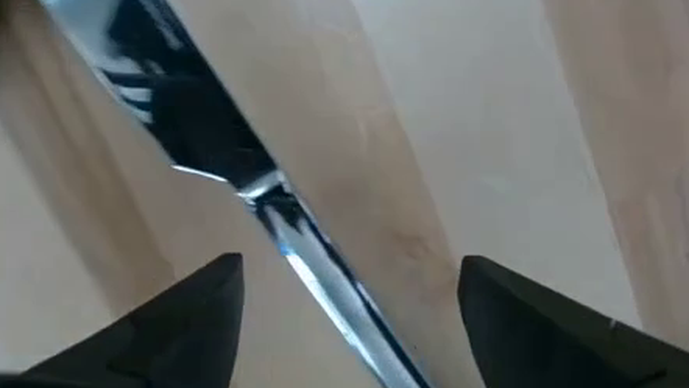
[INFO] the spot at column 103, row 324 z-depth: 13 cm
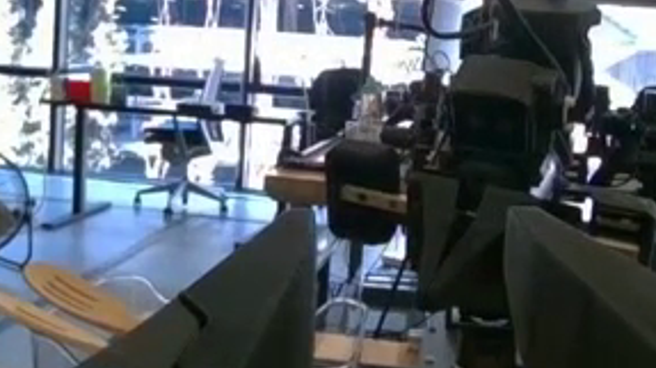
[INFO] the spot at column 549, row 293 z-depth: 9 cm
